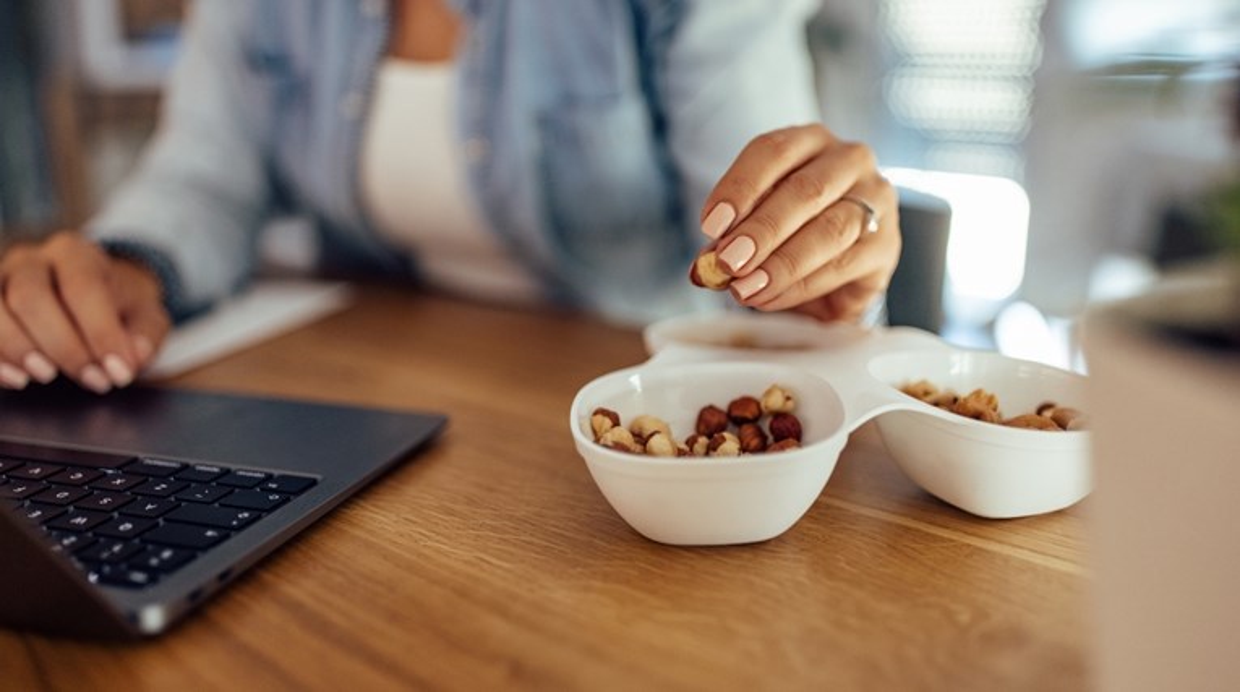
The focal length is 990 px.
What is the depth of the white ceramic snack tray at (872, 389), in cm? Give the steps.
Endpoints: (645, 344), (1091, 466)
Physical size ≈ 20.7 cm
Size in the image = √((1091 − 645)² + (466 − 344)²) = 462 px
Depth = focal length × physical size ÷ size in the image = 990 × 20.7 ÷ 462 = 44.4 cm
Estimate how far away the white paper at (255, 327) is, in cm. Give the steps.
Endpoints: (143, 376), (352, 293)
Physical size ≈ 18.3 cm
Size in the image = √((352 − 143)² + (376 − 293)²) = 225 px
Depth = focal length × physical size ÷ size in the image = 990 × 18.3 ÷ 225 = 80.5 cm
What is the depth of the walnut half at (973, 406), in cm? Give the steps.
Endpoints: (952, 405), (1002, 417)
Physical size ≈ 2.2 cm
Size in the image = √((1002 − 952)² + (417 − 405)²) = 51 px
Depth = focal length × physical size ÷ size in the image = 990 × 2.2 ÷ 51 = 42.7 cm
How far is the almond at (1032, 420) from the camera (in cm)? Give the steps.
Endpoints: (1004, 422), (1061, 428)
Physical size ≈ 2.4 cm
Size in the image = √((1061 − 1004)² + (428 − 422)²) = 57 px
Depth = focal length × physical size ÷ size in the image = 990 × 2.4 ÷ 57 = 41.7 cm
